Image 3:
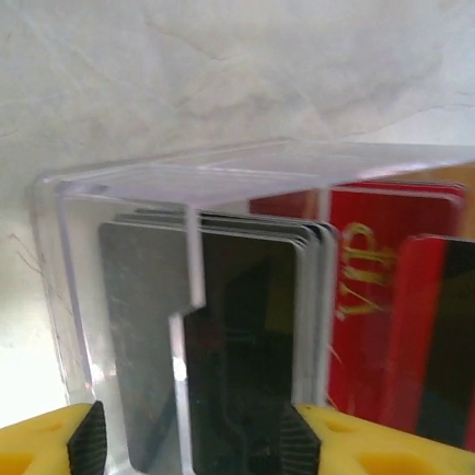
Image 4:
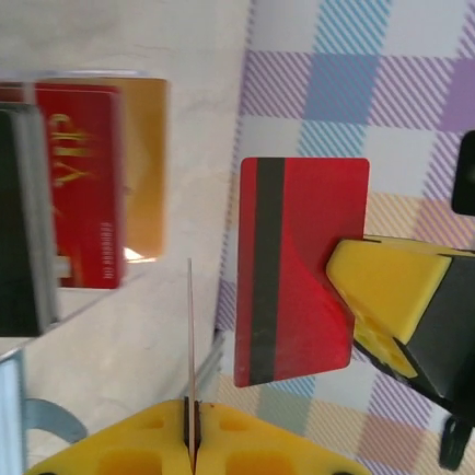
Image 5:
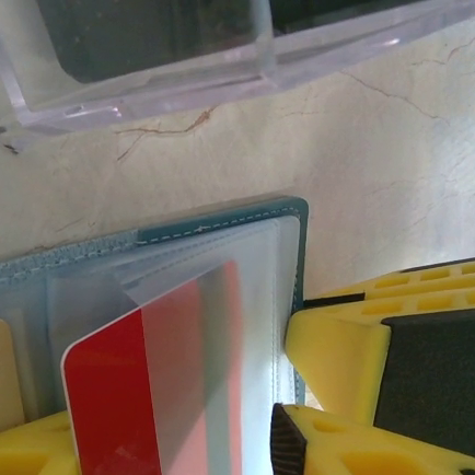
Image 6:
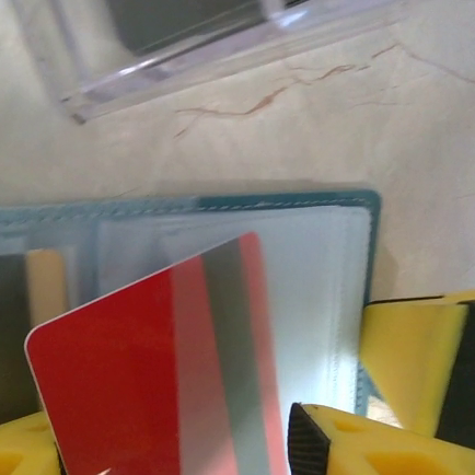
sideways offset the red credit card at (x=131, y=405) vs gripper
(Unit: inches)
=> 0.5 in left
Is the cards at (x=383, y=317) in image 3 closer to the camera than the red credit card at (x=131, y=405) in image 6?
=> no
